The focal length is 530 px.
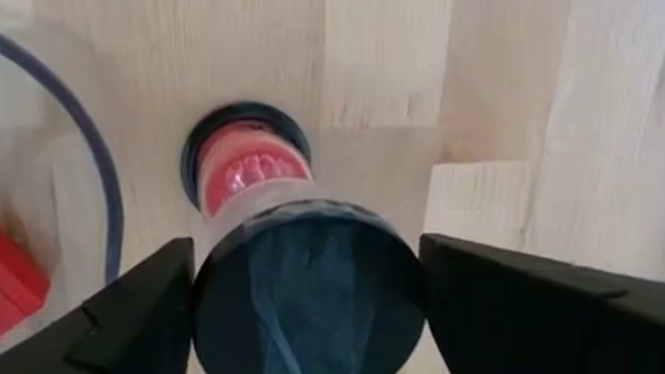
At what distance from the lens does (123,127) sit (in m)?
0.175

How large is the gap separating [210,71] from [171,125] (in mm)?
23

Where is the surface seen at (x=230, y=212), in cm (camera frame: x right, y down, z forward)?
(-2.2, 0.5, 11.5)

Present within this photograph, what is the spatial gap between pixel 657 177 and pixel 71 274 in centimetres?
24.5

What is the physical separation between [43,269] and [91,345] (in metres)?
0.144

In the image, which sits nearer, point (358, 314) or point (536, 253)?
point (358, 314)

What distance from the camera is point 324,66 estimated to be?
18.9 cm

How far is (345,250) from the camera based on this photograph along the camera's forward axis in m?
0.097

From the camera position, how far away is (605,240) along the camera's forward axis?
0.830 ft

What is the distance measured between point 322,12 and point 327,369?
0.405 feet

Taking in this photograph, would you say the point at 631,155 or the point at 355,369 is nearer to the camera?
the point at 355,369

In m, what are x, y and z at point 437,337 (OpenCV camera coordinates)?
(0.018, 0.027, 0.099)

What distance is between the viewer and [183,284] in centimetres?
8.8

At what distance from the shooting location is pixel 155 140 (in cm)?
18.0

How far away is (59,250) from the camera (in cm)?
18.3

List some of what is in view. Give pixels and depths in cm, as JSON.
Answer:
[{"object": "dark-capped cylinder", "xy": [307, 309], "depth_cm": 9.7}]

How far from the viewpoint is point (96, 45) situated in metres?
0.164
